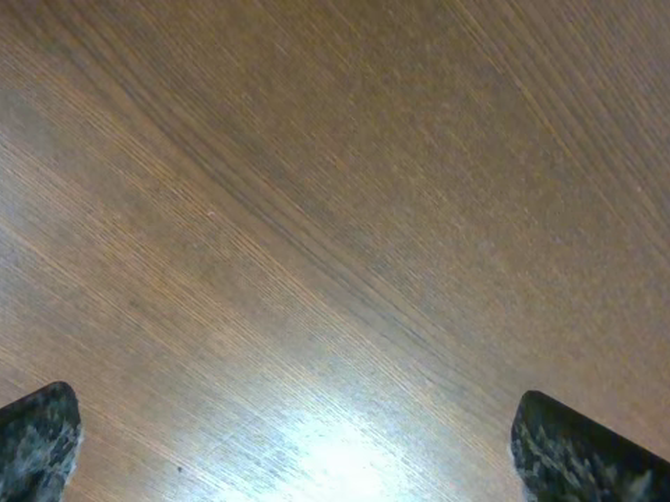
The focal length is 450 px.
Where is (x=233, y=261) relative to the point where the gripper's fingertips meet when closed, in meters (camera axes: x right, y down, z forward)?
(-0.058, -0.027, 0.191)

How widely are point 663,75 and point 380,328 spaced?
0.239 meters

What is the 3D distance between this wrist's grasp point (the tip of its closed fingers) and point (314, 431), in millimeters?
256

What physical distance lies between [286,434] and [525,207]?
230 millimetres

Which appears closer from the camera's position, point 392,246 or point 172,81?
point 172,81

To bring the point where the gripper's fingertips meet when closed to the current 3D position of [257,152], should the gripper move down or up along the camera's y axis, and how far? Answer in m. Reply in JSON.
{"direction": "up", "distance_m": 0.093}

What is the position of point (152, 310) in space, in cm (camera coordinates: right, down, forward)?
(-11.9, 3.9, 28.7)

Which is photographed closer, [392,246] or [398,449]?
[392,246]

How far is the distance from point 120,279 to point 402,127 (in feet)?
0.655

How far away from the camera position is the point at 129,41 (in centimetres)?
24.2

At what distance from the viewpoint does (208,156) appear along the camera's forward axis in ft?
0.872

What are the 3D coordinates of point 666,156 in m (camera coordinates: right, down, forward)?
(0.218, -0.062, 0.310)

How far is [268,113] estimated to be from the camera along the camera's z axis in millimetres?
264

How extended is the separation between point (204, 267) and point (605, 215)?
0.269 meters

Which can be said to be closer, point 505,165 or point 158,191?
point 158,191

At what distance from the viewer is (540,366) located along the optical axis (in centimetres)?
34.3

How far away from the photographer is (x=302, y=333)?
30.7cm

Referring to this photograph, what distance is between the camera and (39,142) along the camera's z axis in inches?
9.80

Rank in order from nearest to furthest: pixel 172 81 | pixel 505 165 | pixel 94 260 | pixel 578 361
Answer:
1. pixel 172 81
2. pixel 94 260
3. pixel 505 165
4. pixel 578 361

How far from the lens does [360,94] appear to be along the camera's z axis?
0.883 feet

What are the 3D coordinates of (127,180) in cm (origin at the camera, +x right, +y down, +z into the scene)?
(-12.4, -4.2, 26.2)

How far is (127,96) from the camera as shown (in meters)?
0.250

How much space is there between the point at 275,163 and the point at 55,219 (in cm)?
13.8

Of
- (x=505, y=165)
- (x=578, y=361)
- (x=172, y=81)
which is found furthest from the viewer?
(x=578, y=361)

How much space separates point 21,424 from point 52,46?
0.240 m

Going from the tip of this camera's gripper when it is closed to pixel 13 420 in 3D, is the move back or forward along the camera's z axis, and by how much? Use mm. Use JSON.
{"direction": "back", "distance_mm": 24}

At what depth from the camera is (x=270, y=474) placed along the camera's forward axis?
0.336m
